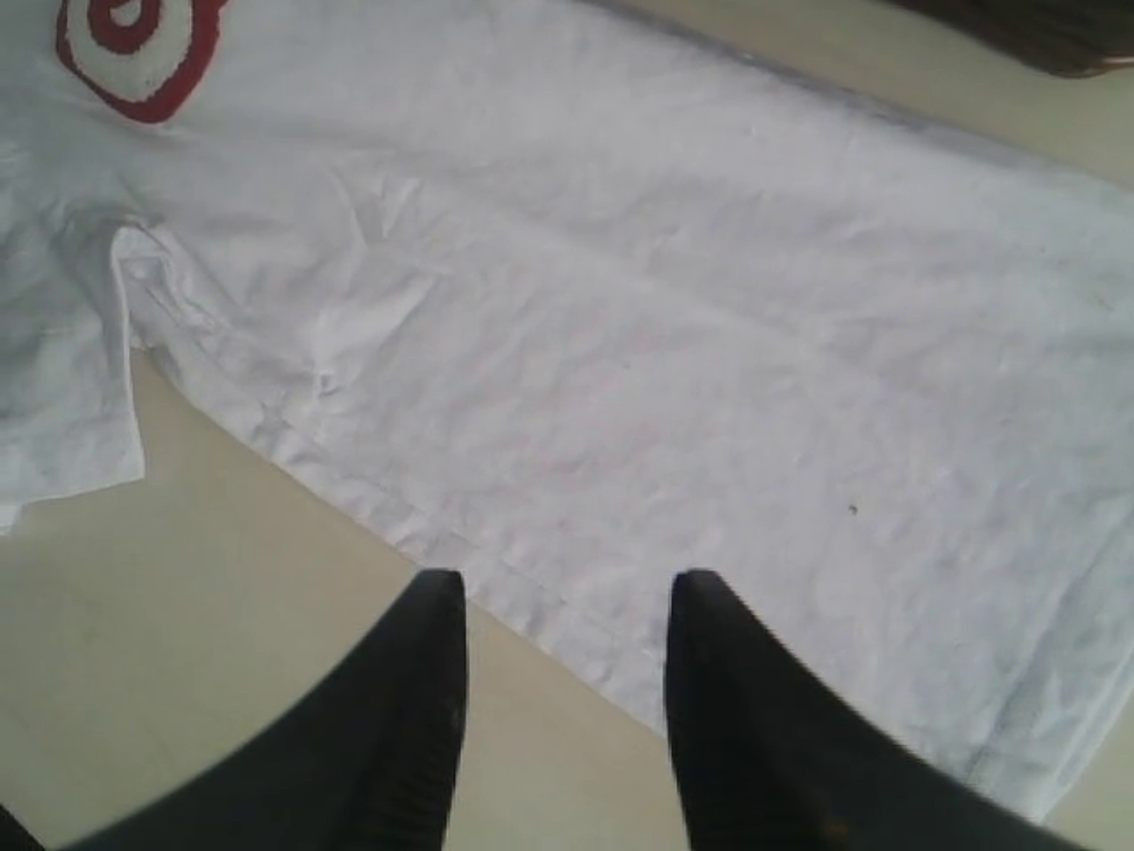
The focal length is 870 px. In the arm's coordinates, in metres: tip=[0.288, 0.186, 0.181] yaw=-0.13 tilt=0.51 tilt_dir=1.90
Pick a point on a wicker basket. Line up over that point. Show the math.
Wicker basket: at (1065, 36)
Going straight down, the gripper lands at: (693, 536)
Gap right in the picture ≈ 0.125 m
Gap up in the picture ≈ 0.175 m
Picture right, in the arm's axes = (cos(yaw), sin(yaw)) = (cos(-0.13), sin(-0.13)) = (0.992, -0.130)
Picture up, in the arm's axes = (-sin(yaw), cos(yaw)) = (0.130, 0.992)
Move = gap right × picture right + gap up × picture up = 0.125 × (0.992, -0.130) + 0.175 × (0.130, 0.992) = (0.147, 0.157) m
New position = tip + move = (0.288, 0.186) + (0.147, 0.157) = (0.435, 0.343) m
Length of the move = √(0.147² + 0.157²) = 0.215 m
Lined up before moving (within 0.02 m)? 0.215 ≥ 0.02, so no
